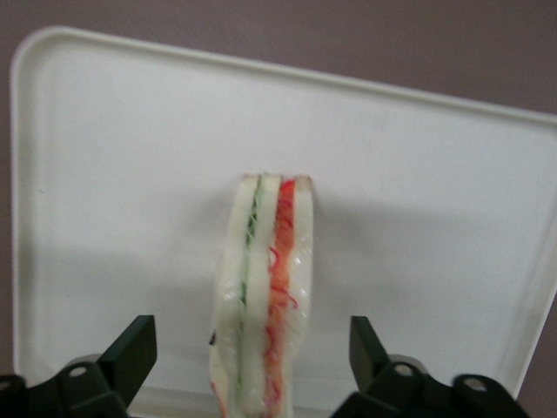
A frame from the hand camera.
depth of the sandwich @ (266, 286) - 0.170 m
the cream tray @ (130, 175) camera depth - 0.226 m
the spot at pixel (491, 345) compared to the spot at pixel (306, 77), nearer - The spot at pixel (306, 77)
deeper object, the spot at pixel (53, 16) vs the spot at pixel (488, 239) - The spot at pixel (488, 239)
line length the spot at pixel (491, 345) to the cream tray @ (130, 175) - 0.292 m
distance from camera to the spot at pixel (518, 233) - 0.237 m
